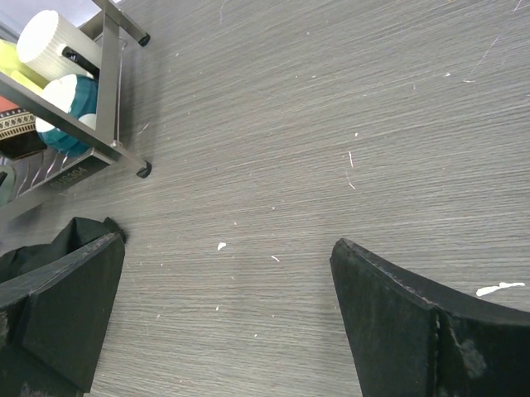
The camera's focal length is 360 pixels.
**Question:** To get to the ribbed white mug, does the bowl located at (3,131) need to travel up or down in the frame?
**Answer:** up

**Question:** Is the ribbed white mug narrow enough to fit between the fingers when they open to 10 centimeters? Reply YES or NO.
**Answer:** YES

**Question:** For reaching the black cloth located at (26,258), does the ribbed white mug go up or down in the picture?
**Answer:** down

